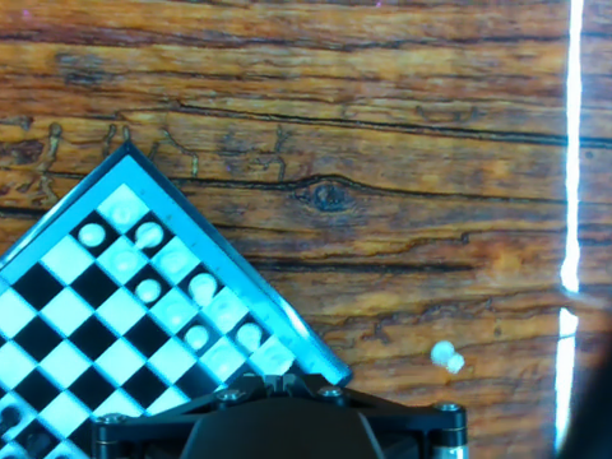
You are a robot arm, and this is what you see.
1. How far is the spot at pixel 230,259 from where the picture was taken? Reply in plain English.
It's roughly 0.363 m from the lens.
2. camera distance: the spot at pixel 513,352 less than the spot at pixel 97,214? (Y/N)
N
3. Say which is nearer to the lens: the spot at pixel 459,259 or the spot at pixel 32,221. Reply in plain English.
The spot at pixel 32,221.
